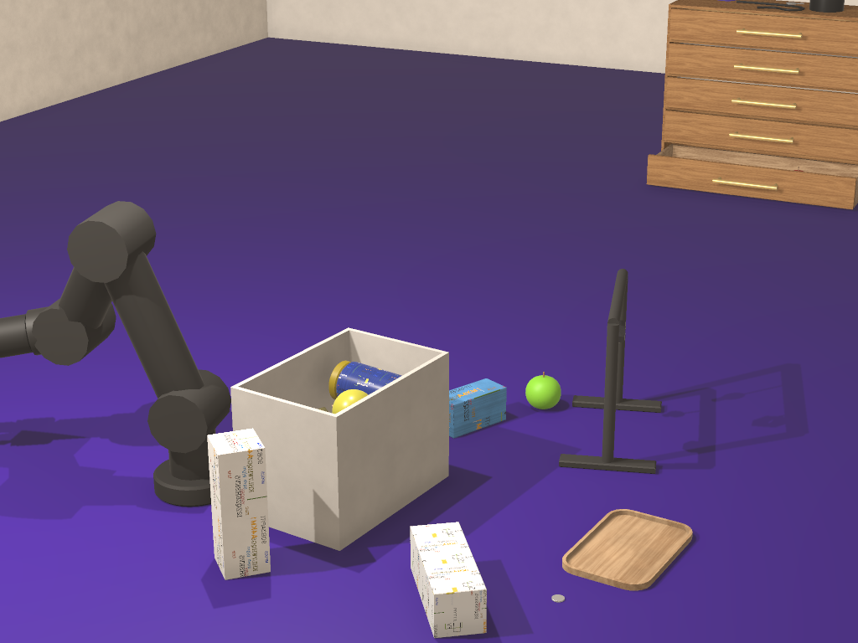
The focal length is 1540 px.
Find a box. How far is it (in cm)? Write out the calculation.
Pixel: (239, 503)
Edge pixels: (235, 431), (244, 576)
Span in the image = sqrt((244 - 235)^2 + (576 - 431)^2) = 145 px
Physical span ≈ 21.3 cm
Distance from the camera = focal length * physical span / span in the image = 1540 * 21.3 / 145 = 226.2 cm
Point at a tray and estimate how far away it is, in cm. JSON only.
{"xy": [627, 549], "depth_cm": 230.9}
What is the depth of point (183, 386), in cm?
240.9
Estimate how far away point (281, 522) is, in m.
2.367
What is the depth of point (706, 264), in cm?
355.8
